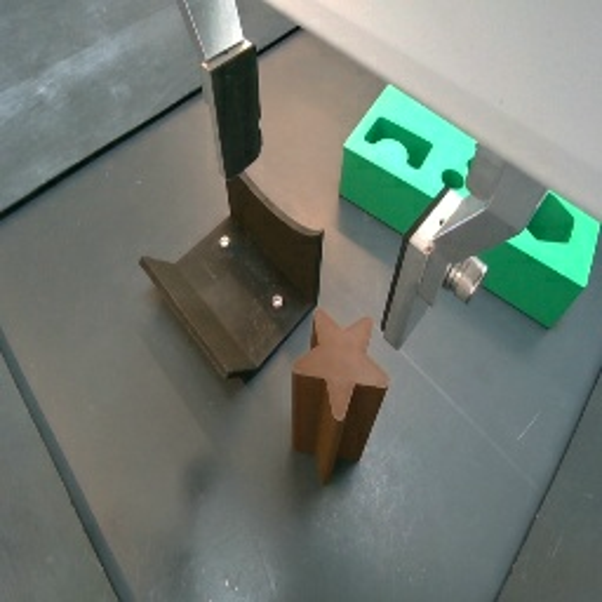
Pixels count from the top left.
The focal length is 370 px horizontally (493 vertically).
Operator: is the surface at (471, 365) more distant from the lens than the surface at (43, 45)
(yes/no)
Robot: No.
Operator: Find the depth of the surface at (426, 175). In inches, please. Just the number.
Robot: 13.7
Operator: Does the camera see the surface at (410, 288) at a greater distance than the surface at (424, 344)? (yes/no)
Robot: No.
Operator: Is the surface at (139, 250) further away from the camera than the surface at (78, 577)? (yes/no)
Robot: Yes.
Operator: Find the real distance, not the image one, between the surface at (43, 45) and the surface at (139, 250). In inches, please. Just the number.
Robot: 8.4
